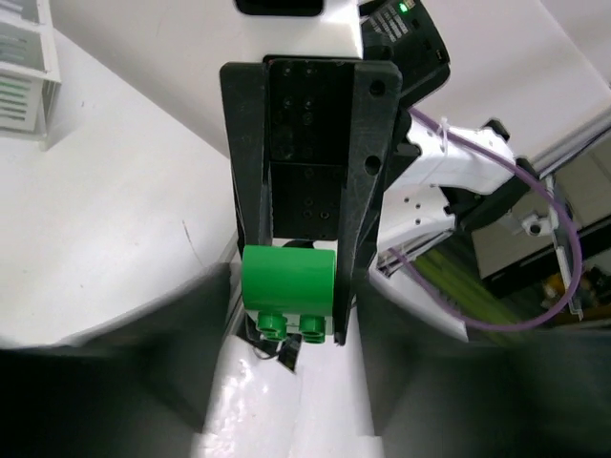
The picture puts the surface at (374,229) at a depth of 21.6 centimetres.
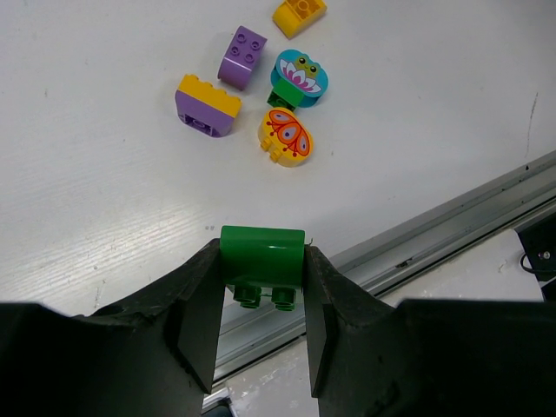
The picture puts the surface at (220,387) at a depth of 34.8 centimetres.
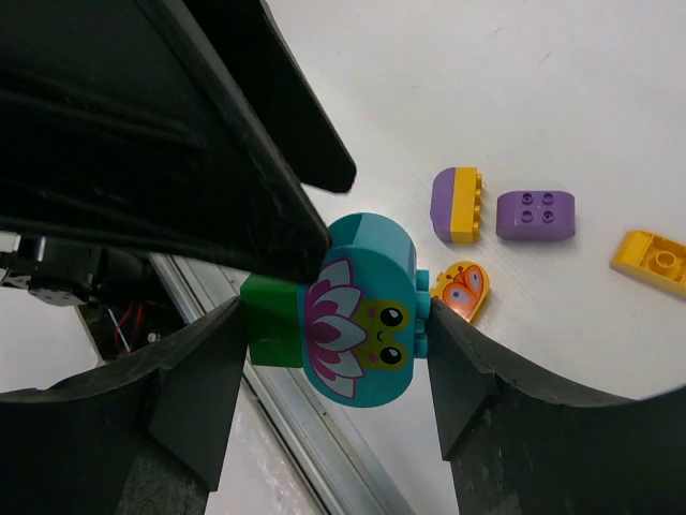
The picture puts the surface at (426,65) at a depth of 46.6 centimetres.
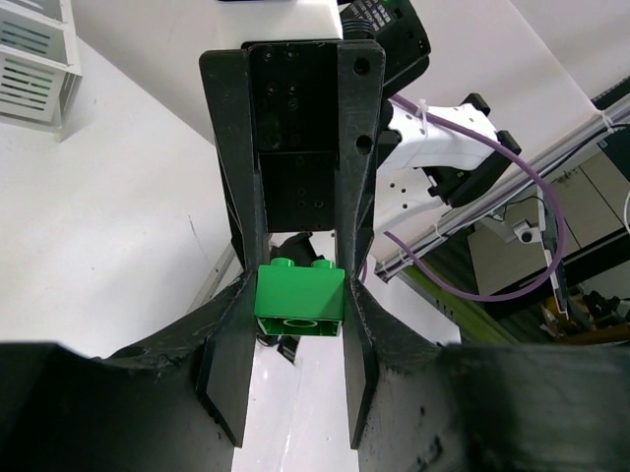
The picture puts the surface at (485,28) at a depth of 63.8 centimetres.
